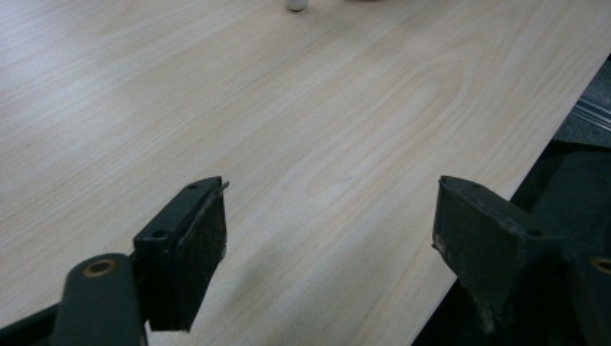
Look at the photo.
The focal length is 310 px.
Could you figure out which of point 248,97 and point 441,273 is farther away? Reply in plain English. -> It's point 248,97.
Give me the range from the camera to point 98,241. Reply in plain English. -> Roughly 12.7 centimetres from the viewpoint.
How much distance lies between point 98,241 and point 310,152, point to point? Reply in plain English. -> Approximately 9.8 centimetres.
